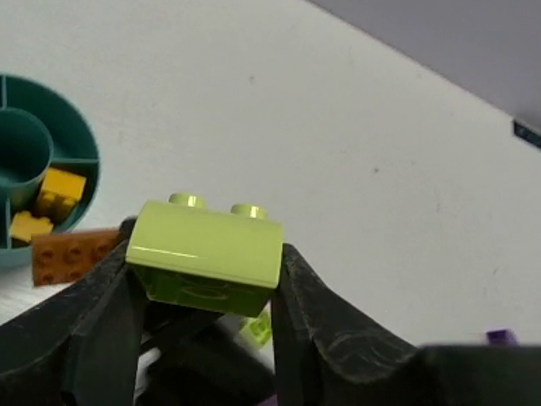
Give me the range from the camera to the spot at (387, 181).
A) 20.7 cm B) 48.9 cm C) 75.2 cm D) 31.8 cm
C
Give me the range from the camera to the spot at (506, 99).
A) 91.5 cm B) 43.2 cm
A
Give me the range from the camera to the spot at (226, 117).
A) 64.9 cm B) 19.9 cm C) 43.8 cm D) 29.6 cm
A
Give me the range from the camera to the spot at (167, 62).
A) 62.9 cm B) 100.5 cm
A
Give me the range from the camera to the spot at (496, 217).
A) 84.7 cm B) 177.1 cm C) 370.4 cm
A
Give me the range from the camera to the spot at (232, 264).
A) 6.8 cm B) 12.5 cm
B
